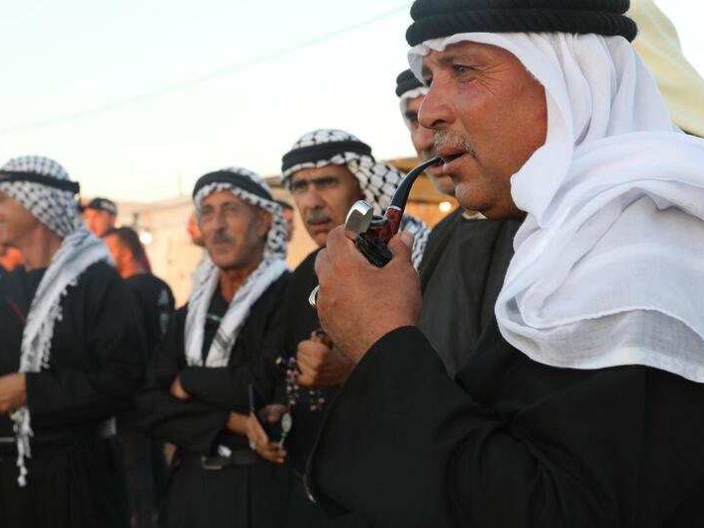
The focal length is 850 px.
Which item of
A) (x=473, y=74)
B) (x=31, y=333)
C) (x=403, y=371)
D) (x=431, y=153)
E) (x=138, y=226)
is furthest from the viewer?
(x=138, y=226)

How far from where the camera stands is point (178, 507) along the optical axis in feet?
13.1

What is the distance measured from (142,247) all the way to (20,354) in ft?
11.0

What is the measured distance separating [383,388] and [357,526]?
1397mm

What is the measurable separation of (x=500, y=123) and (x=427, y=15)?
295 millimetres

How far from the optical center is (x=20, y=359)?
179 inches

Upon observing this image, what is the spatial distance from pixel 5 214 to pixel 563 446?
434cm

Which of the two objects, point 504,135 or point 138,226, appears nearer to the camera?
point 504,135

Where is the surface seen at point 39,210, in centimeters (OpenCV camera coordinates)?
(-180, -31, 490)

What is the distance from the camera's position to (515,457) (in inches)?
51.9

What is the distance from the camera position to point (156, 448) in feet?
21.8

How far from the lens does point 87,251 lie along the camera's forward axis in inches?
189

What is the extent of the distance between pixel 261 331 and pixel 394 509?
2.94 meters

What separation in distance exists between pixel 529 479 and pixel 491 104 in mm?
756

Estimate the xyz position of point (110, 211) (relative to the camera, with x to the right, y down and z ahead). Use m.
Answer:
(-2.48, -0.54, 8.76)

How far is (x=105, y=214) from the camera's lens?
8765mm

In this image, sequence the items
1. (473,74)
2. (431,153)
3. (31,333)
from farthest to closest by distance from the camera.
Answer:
1. (31,333)
2. (431,153)
3. (473,74)

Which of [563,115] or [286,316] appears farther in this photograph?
[286,316]

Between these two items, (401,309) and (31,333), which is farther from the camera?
(31,333)

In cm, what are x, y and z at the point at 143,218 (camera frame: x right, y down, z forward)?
(-538, -117, 2195)

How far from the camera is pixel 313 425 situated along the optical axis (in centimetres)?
361

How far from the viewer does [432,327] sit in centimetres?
259

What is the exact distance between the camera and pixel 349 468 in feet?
4.85
